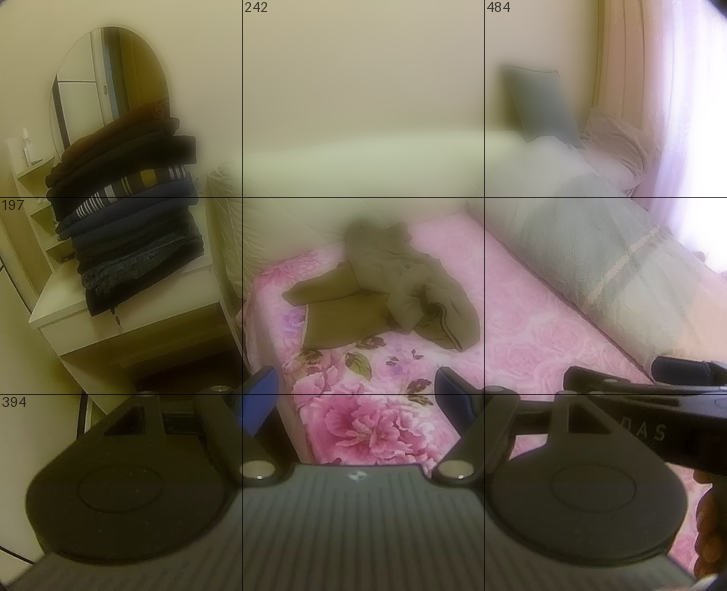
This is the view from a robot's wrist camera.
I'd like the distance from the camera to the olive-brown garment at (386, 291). It's 802 millimetres away.
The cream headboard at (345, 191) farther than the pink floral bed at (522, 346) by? 249 millimetres.
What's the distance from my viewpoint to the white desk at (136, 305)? It's 725 millimetres away.
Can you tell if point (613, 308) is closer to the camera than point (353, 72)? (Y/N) Y
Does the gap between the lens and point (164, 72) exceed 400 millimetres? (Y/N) Y
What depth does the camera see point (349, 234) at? About 968 millimetres.
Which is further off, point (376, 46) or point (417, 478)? My answer is point (376, 46).
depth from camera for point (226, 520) Estimated at 47 millimetres.
